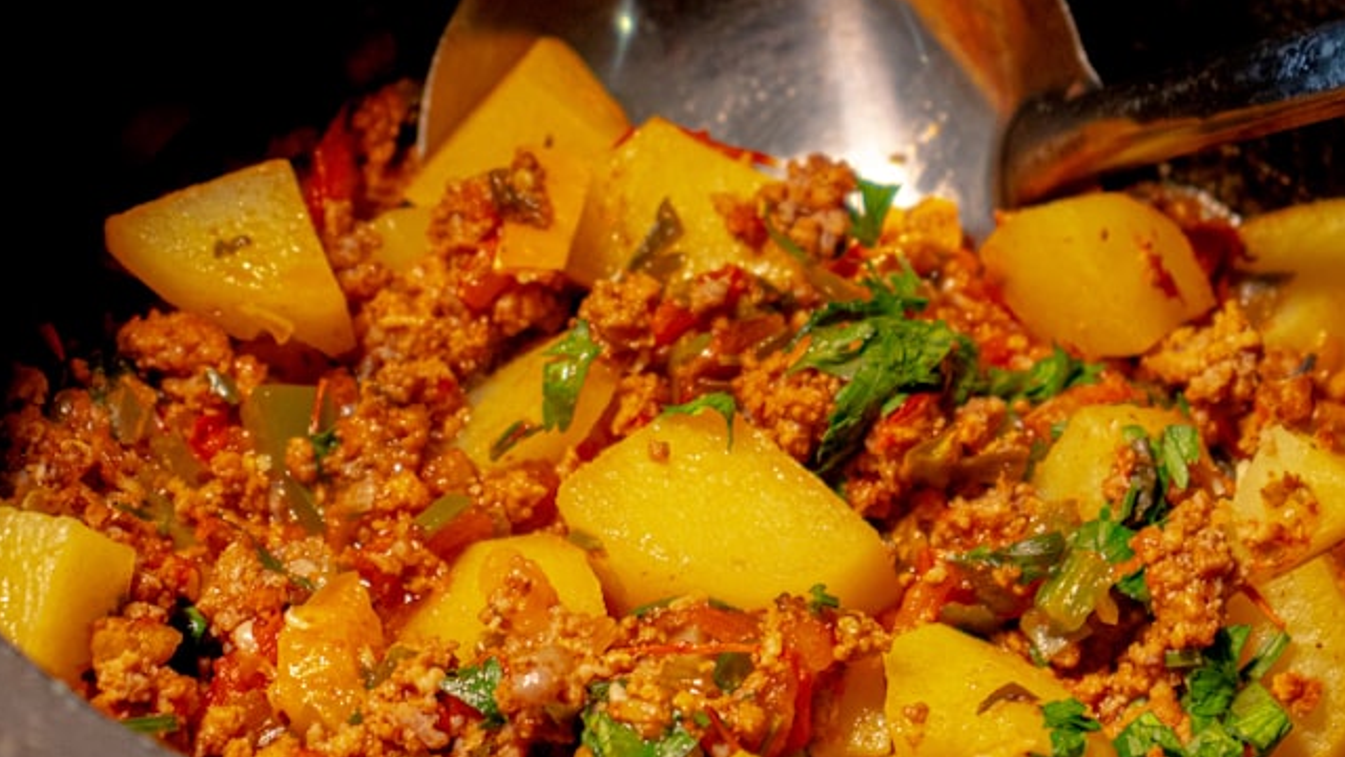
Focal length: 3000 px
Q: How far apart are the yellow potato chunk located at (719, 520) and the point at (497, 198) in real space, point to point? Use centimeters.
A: Roughly 7 centimeters
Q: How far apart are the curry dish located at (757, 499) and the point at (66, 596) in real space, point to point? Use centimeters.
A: Roughly 8 centimeters
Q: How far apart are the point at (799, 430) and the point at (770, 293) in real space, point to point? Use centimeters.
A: Roughly 3 centimeters
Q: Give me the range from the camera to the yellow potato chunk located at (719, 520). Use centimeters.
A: Roughly 37 centimeters
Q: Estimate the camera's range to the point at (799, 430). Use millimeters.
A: Roughly 384 millimeters
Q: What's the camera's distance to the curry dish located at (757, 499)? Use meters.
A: Roughly 0.37 meters
